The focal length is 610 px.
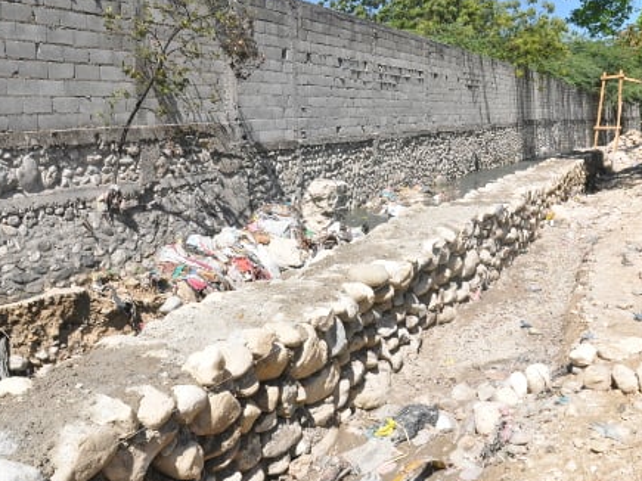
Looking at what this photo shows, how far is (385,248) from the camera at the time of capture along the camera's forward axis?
528 centimetres

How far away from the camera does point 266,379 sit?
10.5ft

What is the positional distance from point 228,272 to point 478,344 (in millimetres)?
2726

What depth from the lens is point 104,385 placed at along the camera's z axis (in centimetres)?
265

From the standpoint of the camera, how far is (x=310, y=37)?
31.3ft

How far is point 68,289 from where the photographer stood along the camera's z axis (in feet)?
18.5

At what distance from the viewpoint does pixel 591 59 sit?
25591 mm

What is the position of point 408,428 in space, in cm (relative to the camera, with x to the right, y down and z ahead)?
(54, 116, 377)

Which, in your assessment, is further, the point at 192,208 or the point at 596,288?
the point at 192,208

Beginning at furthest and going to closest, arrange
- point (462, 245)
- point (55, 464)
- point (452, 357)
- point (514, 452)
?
point (462, 245) → point (452, 357) → point (514, 452) → point (55, 464)

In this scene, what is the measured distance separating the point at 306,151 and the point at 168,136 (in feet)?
9.93

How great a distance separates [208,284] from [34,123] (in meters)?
2.16

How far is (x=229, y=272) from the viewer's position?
21.3ft

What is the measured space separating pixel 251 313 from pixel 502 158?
16.2 m

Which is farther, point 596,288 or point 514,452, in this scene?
point 596,288

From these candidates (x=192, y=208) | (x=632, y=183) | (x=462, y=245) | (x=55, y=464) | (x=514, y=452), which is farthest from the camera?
(x=632, y=183)

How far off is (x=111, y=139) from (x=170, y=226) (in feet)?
3.95

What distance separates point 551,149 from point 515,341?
2017cm

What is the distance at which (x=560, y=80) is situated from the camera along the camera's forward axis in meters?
23.5

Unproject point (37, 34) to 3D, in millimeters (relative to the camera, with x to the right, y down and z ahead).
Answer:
(-2535, -1848, 5625)

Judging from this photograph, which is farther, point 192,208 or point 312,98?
point 312,98

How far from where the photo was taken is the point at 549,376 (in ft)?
13.5

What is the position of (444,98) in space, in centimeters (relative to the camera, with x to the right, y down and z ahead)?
(301, -346, 1469)
